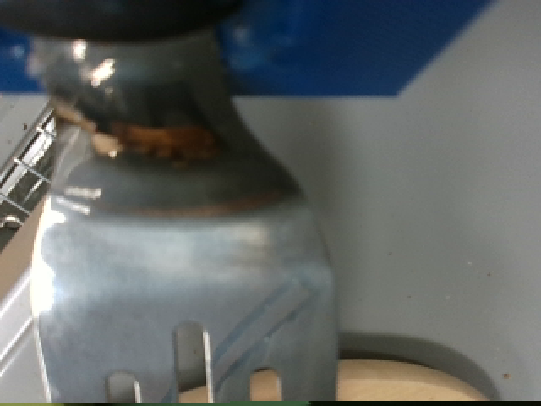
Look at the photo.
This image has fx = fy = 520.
Q: Please report the distance between the lens and pixel column 464, row 43. I need it in centimetres.
A: About 12.7 centimeters.
Q: How much deeper does pixel column 455, row 349 sit in the image than pixel column 364, row 107 (centimetres)?
A: About 3.1 centimeters.
Q: What's the depth of pixel column 320, row 127 in this frame (centimetres)?
A: About 12.9 centimeters.
Q: Distance of pixel column 26, row 117 from the lens (centimetres)?
A: About 27.8 centimeters.
Q: Compute the depth of pixel column 528, row 139 in camera coordinates. I need it in centimetres.
A: About 13.9 centimeters.
Q: Given 20 centimeters, is pixel column 345, row 98 nearer the camera than that? (yes/no)
A: Yes.
